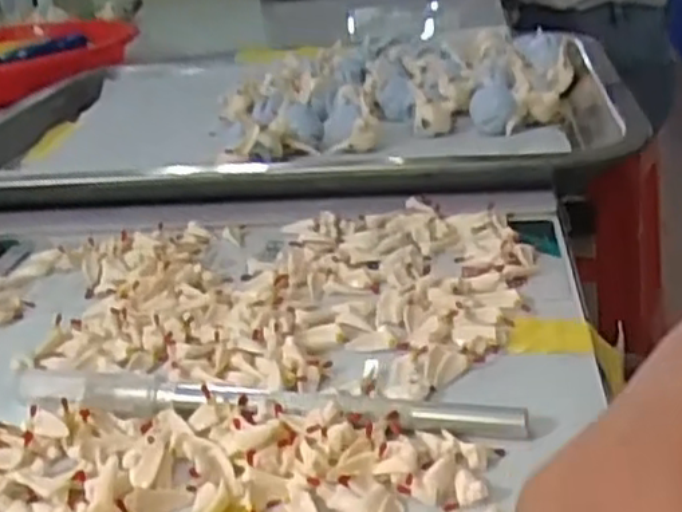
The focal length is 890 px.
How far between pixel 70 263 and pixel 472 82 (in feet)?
0.788

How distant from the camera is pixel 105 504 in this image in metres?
0.206

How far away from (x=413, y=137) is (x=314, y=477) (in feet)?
0.897

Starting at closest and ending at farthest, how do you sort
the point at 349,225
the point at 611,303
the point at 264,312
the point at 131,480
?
the point at 131,480 → the point at 264,312 → the point at 349,225 → the point at 611,303

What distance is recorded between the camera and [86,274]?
34.7cm

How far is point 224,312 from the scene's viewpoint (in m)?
0.303

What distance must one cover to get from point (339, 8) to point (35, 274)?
771mm

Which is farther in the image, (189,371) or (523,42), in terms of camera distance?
(523,42)

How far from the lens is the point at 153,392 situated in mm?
251

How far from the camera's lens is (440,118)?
1.479 ft

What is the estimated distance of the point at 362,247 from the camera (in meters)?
0.341

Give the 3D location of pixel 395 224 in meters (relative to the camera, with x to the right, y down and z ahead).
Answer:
(0.022, -0.013, 0.358)

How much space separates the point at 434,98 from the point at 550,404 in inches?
9.48

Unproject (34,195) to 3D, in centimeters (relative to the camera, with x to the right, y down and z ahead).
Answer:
(-14.2, -2.8, 40.8)

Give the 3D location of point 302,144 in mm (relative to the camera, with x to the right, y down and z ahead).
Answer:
(-20, -56, 446)

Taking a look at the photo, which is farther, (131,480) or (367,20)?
(367,20)

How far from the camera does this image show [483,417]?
0.231m

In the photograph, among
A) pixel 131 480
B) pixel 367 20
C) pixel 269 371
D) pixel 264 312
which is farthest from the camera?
pixel 367 20

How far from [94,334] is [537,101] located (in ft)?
0.867

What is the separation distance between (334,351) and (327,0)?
0.810 metres

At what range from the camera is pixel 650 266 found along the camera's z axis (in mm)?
1508

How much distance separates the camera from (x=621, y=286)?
60.35 inches

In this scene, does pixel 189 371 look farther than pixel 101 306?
No
